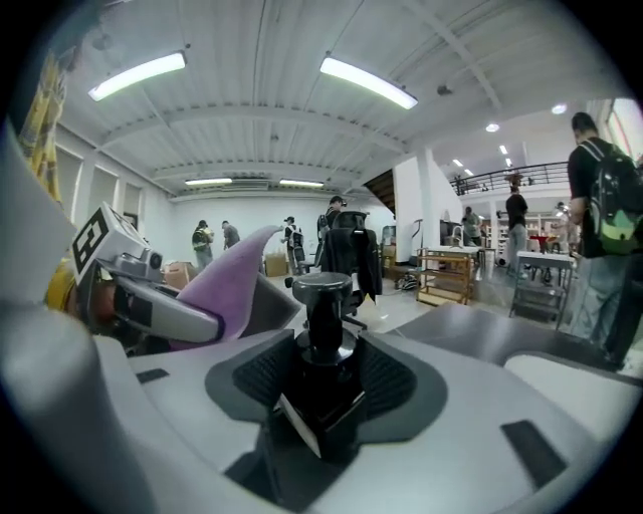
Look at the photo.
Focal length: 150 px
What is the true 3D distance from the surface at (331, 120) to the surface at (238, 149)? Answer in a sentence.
I'd say 1.92 m.
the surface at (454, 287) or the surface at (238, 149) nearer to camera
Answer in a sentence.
The surface at (454, 287) is nearer.
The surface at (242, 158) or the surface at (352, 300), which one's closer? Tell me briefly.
Going with the surface at (352, 300).
